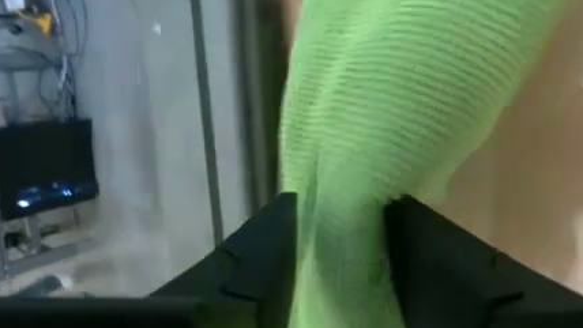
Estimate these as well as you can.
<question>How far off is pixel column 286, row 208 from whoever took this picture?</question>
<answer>Roughly 9.3 centimeters from the viewpoint.</answer>
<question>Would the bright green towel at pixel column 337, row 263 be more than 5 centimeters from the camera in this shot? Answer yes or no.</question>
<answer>yes</answer>
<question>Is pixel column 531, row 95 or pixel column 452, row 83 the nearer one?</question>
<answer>Pixel column 452, row 83, by the look of it.</answer>
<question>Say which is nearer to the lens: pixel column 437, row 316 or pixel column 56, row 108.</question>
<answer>That would be pixel column 437, row 316.</answer>
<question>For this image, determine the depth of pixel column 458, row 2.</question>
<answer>Roughly 8.6 centimeters from the viewpoint.</answer>
